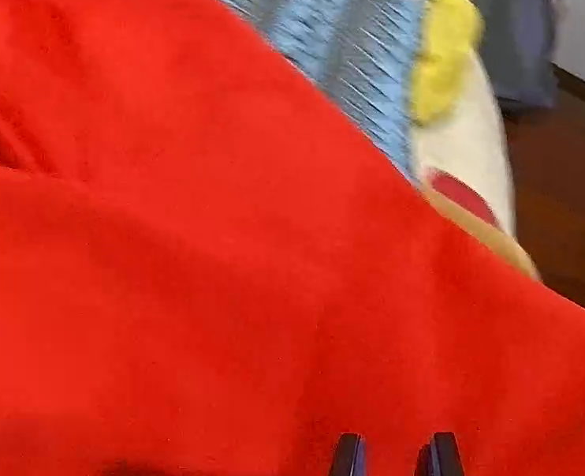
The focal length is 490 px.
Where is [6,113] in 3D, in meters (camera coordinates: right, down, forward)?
(-0.112, -0.051, 0.160)

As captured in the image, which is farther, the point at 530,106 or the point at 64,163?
the point at 530,106

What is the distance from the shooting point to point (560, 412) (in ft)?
0.397

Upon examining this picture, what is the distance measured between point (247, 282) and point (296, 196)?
3.6 centimetres

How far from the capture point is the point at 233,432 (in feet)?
0.371

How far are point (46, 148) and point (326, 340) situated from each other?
12.0 centimetres

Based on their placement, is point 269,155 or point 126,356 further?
point 269,155

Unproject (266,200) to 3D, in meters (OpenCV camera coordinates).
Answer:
(-0.008, -0.012, 0.154)

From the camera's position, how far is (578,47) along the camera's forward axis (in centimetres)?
140.2

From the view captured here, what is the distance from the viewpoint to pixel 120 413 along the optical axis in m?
0.109

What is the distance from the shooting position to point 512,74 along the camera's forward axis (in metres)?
1.177

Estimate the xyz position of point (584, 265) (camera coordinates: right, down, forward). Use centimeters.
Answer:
(71.1, 4.8, 103.5)

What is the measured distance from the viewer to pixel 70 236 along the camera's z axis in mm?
130

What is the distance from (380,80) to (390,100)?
0.046 ft

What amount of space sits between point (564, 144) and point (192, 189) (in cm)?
147.3

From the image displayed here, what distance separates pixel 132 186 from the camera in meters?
0.152

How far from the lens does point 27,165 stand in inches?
5.92

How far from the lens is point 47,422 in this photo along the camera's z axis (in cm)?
10.1

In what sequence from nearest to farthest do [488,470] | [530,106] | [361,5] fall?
[488,470] → [361,5] → [530,106]

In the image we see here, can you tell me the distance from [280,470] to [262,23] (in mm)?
237

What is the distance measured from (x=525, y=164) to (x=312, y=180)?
120.2cm

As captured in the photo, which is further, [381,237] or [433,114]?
[433,114]

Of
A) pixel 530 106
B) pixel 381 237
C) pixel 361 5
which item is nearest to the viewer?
pixel 381 237
